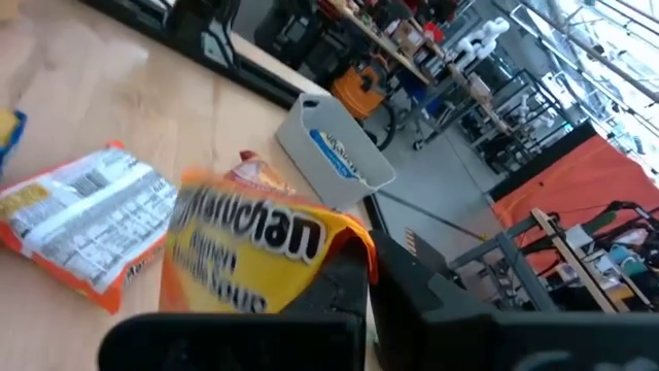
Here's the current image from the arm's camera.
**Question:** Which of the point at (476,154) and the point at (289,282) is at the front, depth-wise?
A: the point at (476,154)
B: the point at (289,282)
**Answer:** B

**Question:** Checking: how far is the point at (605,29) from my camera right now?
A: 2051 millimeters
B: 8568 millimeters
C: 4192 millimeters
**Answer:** C

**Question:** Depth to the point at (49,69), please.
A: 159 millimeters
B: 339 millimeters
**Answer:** B

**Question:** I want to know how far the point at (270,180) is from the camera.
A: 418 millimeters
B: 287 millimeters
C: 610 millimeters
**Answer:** A

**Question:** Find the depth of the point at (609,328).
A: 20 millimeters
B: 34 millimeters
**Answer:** B

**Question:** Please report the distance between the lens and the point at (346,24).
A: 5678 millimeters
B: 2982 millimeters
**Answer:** B

